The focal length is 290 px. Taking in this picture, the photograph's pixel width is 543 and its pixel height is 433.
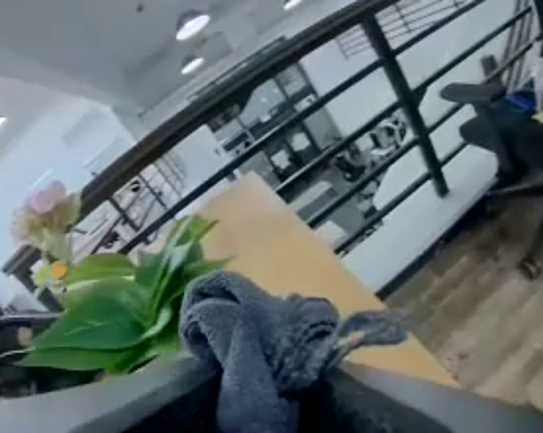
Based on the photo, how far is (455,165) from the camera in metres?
1.323

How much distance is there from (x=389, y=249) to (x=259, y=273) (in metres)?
0.971

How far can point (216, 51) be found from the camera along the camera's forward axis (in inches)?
253.89

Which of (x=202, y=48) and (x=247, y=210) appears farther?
(x=202, y=48)

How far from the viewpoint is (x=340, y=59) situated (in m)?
7.152

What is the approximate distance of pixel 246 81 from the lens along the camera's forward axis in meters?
0.867

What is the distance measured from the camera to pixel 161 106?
683.6 cm

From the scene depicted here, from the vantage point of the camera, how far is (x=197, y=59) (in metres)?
5.812

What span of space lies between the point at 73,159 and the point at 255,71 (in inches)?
198.01

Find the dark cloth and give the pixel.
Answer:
(257,359)

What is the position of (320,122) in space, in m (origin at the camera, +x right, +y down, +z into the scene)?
(1.343, -2.572, 7.814)

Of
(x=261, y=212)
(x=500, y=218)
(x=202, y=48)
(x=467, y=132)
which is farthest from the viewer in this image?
(x=202, y=48)

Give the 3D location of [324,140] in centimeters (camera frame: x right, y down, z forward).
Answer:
(143.8, -207.3, 781.4)

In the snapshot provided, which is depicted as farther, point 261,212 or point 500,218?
point 500,218

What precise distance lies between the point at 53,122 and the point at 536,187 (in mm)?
5942

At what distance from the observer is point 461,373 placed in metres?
0.733

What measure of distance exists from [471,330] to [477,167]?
79.4 centimetres

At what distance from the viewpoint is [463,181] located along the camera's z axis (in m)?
1.220
